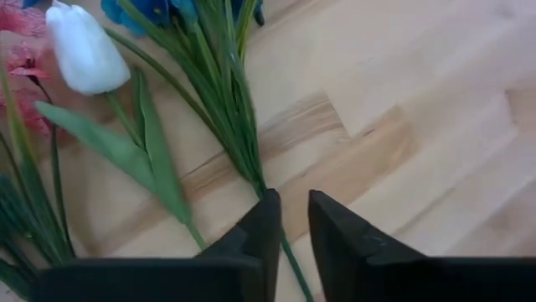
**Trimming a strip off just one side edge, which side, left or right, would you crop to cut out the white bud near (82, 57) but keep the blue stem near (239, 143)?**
Left

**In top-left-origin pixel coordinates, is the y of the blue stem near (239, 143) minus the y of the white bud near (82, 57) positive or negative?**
Positive

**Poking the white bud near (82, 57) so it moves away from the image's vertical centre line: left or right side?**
Right

